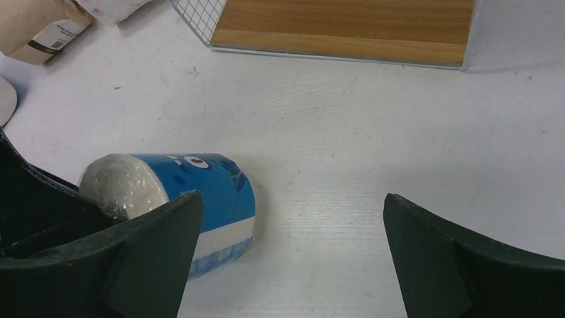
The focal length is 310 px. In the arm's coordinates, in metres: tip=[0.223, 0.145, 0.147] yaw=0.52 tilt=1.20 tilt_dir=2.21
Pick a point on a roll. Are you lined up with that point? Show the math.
Roll: pixel (130, 182)
Where the gripper would land, going straight down: (342, 226)
Gap right in the picture ≈ -0.124 m
Gap up in the picture ≈ 0.023 m
Picture right, in the arm's axes = (cos(yaw), sin(yaw)) = (cos(0.52), sin(0.52)) = (0.868, 0.497)
Picture up, in the arm's axes = (-sin(yaw), cos(yaw)) = (-0.497, 0.868)
Move = gap right · picture right + gap up · picture up = -0.124 · (0.868, 0.497) + 0.023 · (-0.497, 0.868) = (-0.119, -0.042) m
Goal = tip + move = (0.223, 0.145) + (-0.119, -0.042) = (0.104, 0.103) m
Distance to move = √((-0.119)² + (-0.042)²) = 0.126 m
Lined up (within 0.02 m)? 0.126 ≥ 0.02, so no
